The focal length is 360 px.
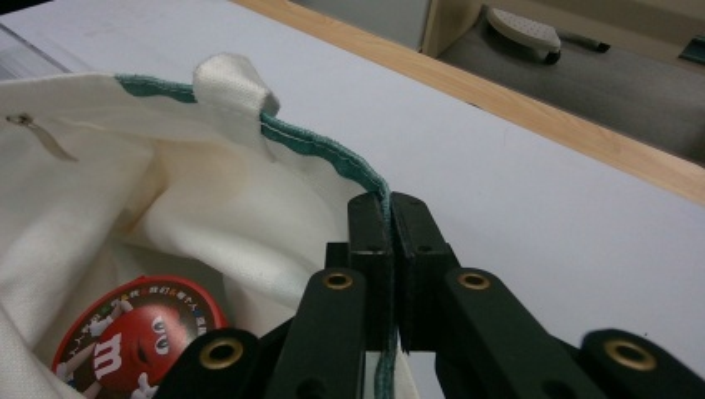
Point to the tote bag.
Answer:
[125, 200]

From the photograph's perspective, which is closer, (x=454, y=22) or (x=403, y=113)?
(x=403, y=113)

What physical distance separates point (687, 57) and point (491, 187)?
3.881ft

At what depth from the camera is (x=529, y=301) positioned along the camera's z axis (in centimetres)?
24.7

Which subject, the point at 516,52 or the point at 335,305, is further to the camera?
the point at 516,52

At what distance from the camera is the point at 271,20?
19.22 inches

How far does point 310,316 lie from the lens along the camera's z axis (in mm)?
60

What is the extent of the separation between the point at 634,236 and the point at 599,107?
1.44 m

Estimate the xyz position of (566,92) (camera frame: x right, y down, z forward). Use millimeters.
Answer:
(894, -446, 1498)

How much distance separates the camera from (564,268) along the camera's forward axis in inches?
10.43

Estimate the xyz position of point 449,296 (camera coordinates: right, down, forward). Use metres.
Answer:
(0.018, 0.018, 0.068)

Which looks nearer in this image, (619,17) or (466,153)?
(466,153)

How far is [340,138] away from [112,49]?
12.08 inches

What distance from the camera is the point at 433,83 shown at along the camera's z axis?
448 mm

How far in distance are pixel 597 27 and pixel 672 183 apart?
1.05 m

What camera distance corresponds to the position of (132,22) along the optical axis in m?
0.47

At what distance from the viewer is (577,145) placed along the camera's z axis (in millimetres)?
387

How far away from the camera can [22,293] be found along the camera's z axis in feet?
0.61

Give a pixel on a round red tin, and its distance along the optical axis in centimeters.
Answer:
(138, 338), 14.4 centimeters
